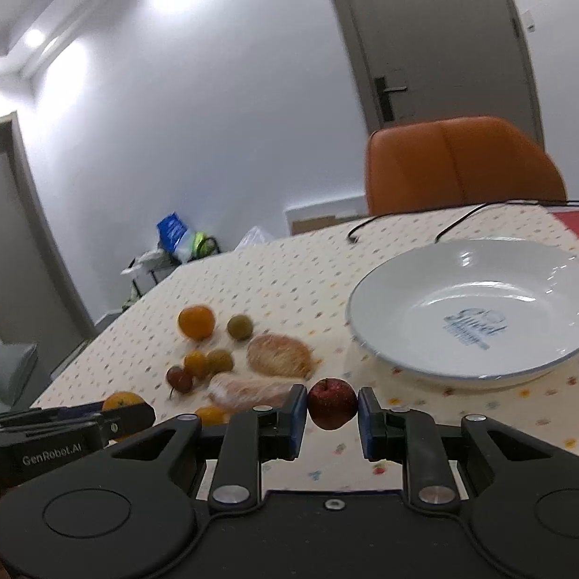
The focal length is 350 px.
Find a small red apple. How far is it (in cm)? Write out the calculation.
Location: (332, 402)
Edge pixels: (311, 418), (352, 387)
Apparent span = √((352 − 311)² + (418 − 387)²) = 51 px
True span ≈ 2.0 cm
Depth = focal length × true span / apparent span = 350 × 2.0 / 51 = 13.7 cm
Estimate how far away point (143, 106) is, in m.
1.615
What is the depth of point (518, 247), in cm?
30.5
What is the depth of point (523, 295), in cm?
28.2
